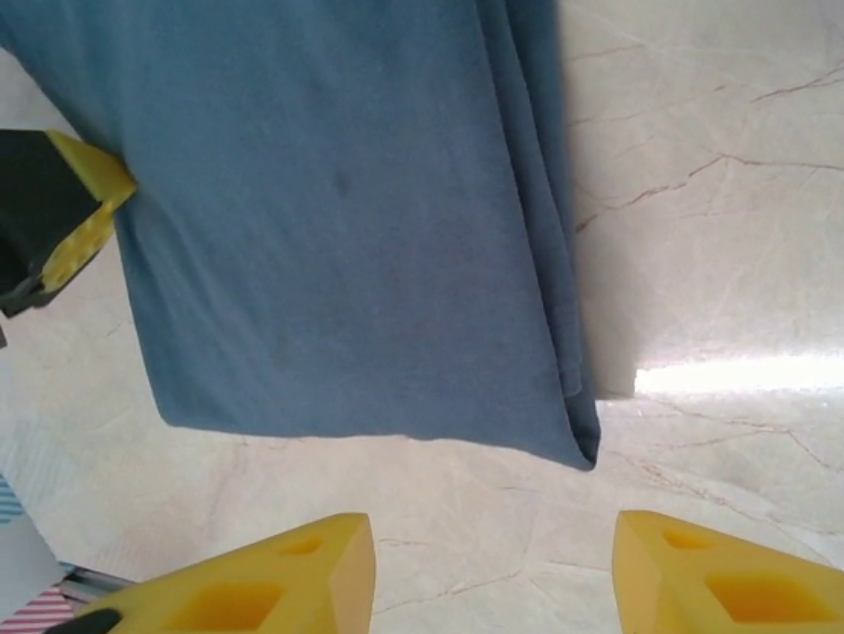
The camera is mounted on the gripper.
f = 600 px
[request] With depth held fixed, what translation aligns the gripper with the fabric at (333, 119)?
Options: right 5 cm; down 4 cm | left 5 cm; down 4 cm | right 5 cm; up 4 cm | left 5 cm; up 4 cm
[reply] left 5 cm; up 4 cm
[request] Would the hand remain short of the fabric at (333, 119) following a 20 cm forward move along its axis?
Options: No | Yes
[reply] No
